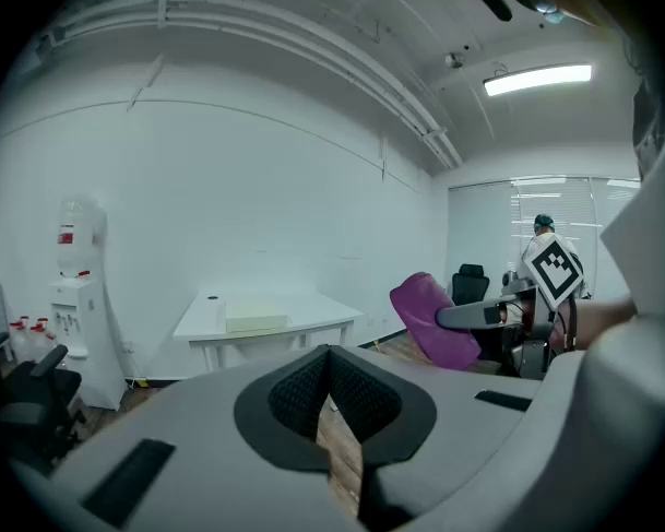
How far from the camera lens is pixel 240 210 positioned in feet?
3.545

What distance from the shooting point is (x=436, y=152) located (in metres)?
2.182

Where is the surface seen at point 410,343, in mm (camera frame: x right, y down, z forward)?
(1183, 1174, 2241)

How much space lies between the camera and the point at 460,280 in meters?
2.325

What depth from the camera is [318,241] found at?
147.7cm

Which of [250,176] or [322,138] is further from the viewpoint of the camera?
[322,138]

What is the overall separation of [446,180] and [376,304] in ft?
9.185

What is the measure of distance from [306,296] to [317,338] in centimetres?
54.1

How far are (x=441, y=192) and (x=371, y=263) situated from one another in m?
2.345

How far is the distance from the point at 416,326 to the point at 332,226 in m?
1.438

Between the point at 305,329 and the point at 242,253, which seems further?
the point at 242,253

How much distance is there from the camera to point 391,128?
6.880 feet

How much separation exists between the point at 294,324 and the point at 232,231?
0.820m

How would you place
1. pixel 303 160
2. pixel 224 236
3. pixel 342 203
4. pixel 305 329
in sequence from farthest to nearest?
pixel 342 203, pixel 303 160, pixel 224 236, pixel 305 329

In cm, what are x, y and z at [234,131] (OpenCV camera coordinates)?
(-75.7, -105.6, 96.5)

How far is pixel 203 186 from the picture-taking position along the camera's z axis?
908 mm

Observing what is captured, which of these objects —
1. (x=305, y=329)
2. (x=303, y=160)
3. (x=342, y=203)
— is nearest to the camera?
(x=305, y=329)

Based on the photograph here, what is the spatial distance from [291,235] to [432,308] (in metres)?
1.258

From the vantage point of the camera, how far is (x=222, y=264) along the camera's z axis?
1030 mm

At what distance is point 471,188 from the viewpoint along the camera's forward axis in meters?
2.334

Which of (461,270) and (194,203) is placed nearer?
(194,203)

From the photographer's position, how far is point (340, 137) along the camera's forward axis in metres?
1.546

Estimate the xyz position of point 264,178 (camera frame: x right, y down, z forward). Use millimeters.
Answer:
(-527, -689, 1157)
